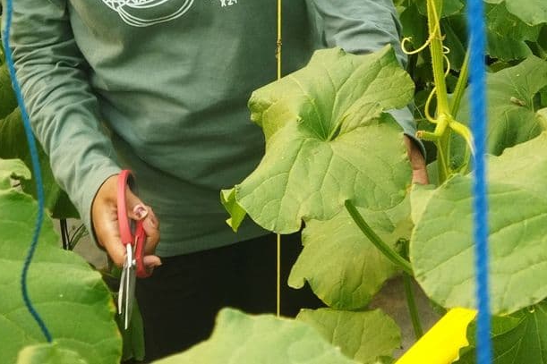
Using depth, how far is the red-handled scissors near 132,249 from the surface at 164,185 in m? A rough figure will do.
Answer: ~0.6 m
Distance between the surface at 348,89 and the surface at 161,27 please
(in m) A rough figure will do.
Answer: ~0.6 m
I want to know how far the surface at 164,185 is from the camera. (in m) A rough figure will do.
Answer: ~2.9 m
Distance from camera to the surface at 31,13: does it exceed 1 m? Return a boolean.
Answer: true
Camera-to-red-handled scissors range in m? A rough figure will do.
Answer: ~2.3 m
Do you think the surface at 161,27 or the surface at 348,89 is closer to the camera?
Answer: the surface at 348,89
